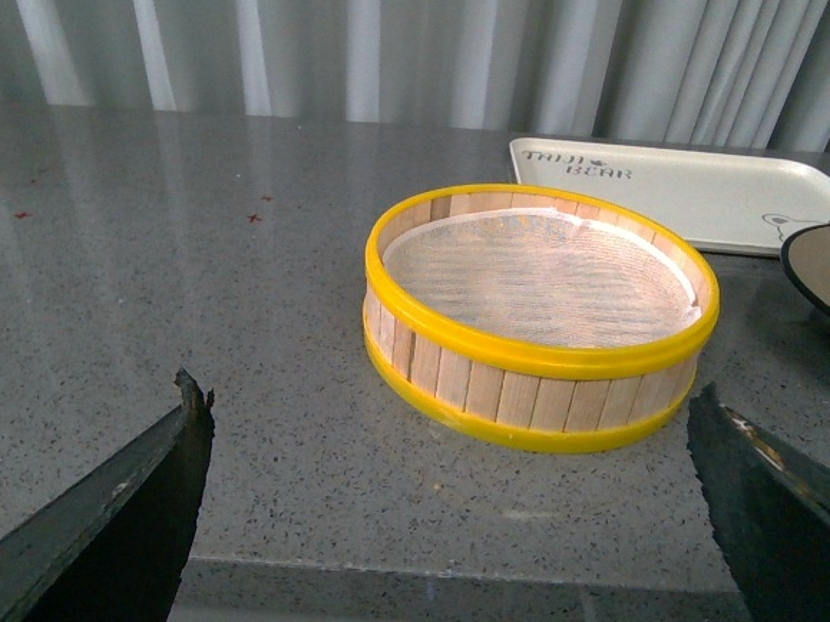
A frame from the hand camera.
If you want to line up with the yellow-rimmed wooden steamer basket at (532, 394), is it a left or a right move?
[A] left
[B] right
B

